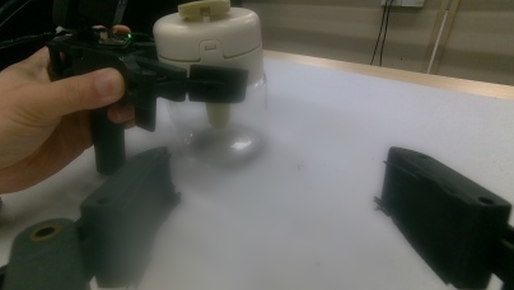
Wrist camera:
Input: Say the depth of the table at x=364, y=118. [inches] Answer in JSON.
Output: {"answer_in": 11.4}
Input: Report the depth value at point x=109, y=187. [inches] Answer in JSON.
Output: {"answer_in": 2.8}
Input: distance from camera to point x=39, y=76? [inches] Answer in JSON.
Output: {"answer_in": 6.8}
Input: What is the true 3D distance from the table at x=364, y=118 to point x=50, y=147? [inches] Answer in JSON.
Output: {"answer_in": 10.9}
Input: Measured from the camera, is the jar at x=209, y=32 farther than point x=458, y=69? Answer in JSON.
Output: {"answer": false}
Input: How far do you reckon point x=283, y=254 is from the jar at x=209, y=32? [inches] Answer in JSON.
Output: {"answer_in": 5.7}
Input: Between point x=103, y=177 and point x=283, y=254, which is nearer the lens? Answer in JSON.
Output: {"answer": "point x=283, y=254"}
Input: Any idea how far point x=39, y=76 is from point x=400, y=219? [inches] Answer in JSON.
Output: {"answer_in": 8.5}
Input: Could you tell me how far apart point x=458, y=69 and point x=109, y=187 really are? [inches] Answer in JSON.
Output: {"answer_in": 59.6}
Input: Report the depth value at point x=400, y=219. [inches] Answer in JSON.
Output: {"answer_in": 3.6}
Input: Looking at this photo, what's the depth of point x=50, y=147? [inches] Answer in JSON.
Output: {"answer_in": 7.3}
